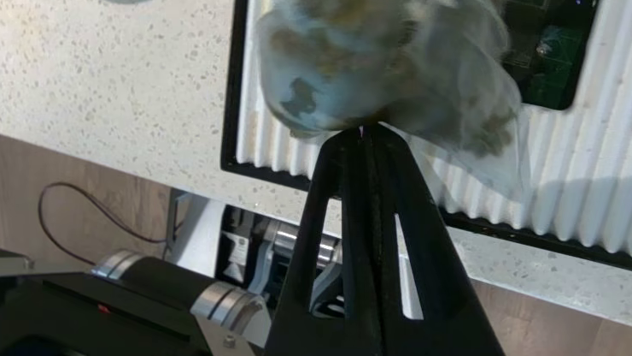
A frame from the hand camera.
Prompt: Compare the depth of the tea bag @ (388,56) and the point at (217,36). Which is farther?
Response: the point at (217,36)

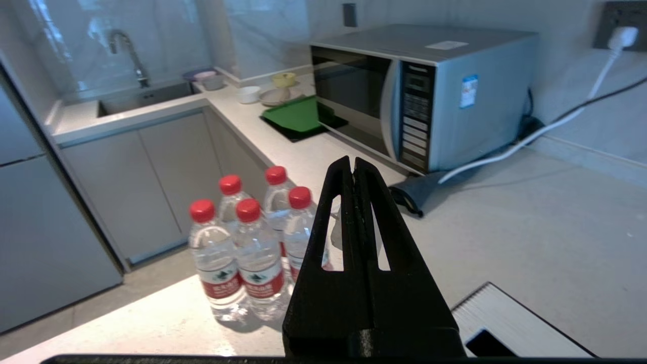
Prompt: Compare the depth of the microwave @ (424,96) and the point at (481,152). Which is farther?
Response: the point at (481,152)

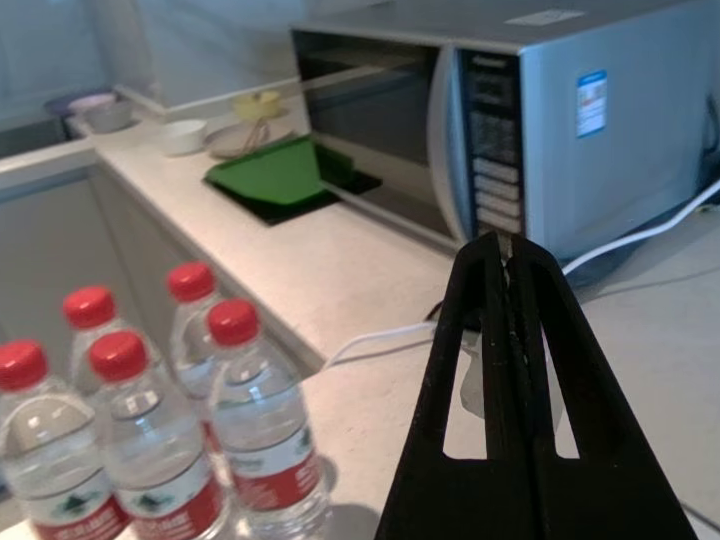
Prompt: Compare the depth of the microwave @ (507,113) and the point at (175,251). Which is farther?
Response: the point at (175,251)

